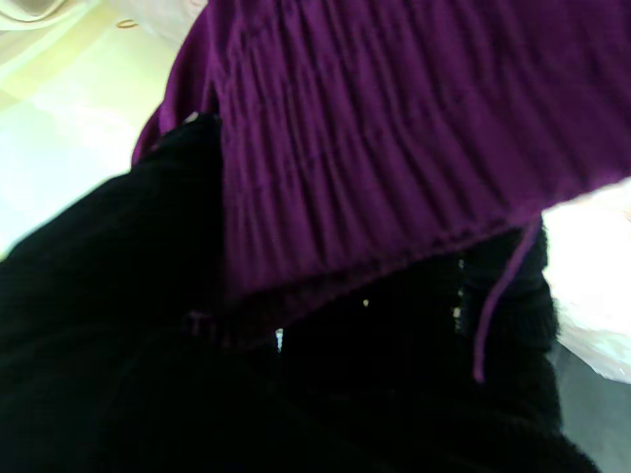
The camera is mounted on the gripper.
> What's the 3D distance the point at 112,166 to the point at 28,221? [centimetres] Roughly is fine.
approx. 13 cm
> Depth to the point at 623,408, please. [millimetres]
approx. 589 mm
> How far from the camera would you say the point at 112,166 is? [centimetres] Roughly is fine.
approx. 54 cm
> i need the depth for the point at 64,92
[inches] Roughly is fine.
approx. 21 in
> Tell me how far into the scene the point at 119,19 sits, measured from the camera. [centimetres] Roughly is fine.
approx. 56 cm
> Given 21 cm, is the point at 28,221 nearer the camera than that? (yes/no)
no
